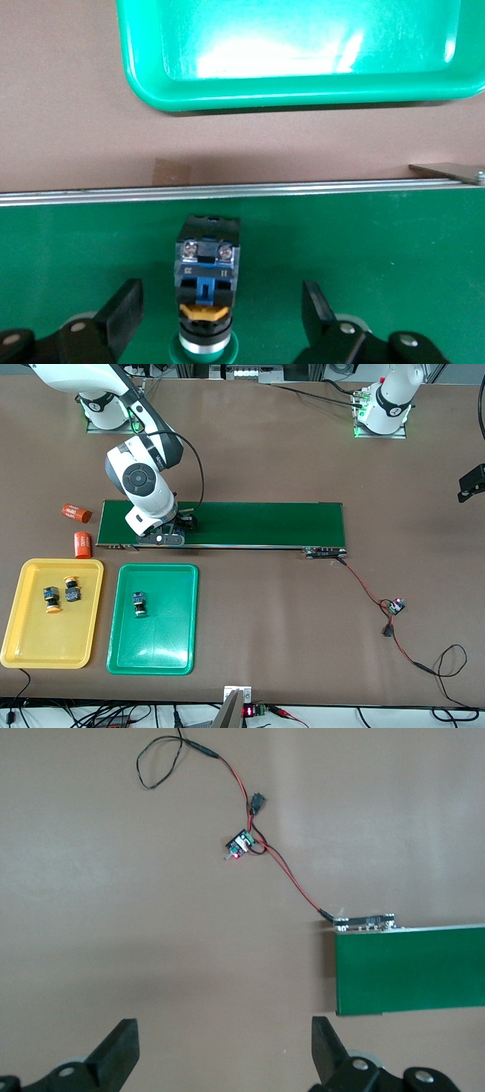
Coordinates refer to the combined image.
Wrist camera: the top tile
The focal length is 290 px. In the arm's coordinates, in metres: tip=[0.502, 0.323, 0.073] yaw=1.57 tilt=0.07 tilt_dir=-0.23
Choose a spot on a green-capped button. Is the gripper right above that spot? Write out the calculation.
Green-capped button: at (207, 292)
Spot straight below the gripper: (225, 290)
Offset right in the image ≈ -0.006 m
Offset up in the image ≈ 0.016 m
Image right, in the arm's axes = (cos(yaw), sin(yaw)) = (cos(1.57), sin(1.57)) = (0.001, 1.000)
Image up, in the arm's axes = (-sin(yaw), cos(yaw)) = (-1.000, 0.001)
Move = offset right × image right + offset up × image up = -0.006 × (0.001, 1.000) + 0.016 × (-1.000, 0.001) = (-0.016, -0.006) m
Target = tip + move = (0.502, 0.323) + (-0.016, -0.006) = (0.486, 0.317) m
Distance to move = √((-0.016)² + (-0.006)²) = 0.017 m
Lined up (within 0.02 m)? 0.017 < 0.02, so yes
